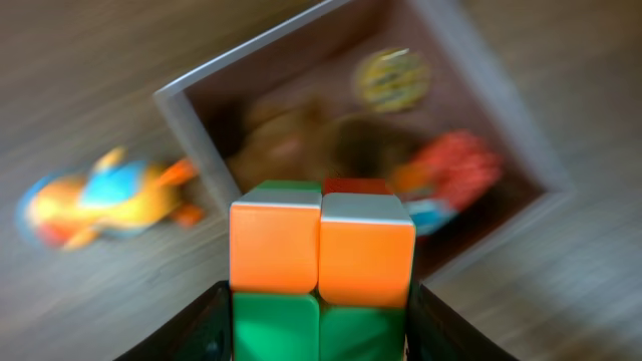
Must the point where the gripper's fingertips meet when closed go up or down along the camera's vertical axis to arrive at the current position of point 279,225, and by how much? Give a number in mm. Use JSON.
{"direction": "up", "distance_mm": 23}

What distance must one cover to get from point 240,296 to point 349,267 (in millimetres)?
30

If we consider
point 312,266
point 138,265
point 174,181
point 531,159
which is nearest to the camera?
point 312,266

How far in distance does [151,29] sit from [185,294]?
0.23 m

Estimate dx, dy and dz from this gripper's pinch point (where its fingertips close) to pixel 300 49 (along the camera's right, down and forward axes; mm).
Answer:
(-15, -133, 148)

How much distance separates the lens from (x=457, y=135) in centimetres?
22.9

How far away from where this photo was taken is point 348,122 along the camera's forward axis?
29.4 cm

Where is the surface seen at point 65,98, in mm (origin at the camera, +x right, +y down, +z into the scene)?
(-223, -72, 280)

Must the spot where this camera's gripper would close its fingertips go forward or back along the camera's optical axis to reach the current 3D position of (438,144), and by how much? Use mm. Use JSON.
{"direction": "forward", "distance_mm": 136}

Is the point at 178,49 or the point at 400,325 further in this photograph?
the point at 178,49

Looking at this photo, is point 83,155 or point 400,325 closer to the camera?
point 400,325

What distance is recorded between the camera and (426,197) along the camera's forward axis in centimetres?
22.1

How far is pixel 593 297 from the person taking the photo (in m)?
0.30

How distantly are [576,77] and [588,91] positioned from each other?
1.8 centimetres

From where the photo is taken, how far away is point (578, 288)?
0.30 metres

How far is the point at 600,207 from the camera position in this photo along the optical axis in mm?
304

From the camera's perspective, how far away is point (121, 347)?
266 mm

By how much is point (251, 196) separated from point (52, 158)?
280mm

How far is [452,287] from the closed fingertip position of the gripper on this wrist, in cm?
23.4

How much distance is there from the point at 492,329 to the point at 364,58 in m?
0.27

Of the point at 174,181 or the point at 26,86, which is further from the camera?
the point at 26,86

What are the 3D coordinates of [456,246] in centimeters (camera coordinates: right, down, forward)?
(12.1, 5.8, 29.0)

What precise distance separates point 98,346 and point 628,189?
1.622ft

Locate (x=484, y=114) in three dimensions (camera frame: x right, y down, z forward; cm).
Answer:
(15.2, -6.3, 30.4)

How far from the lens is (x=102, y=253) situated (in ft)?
0.89

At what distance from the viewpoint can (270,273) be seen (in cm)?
8.4

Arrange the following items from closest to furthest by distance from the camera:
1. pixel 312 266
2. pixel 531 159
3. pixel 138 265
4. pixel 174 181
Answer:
pixel 312 266, pixel 174 181, pixel 138 265, pixel 531 159
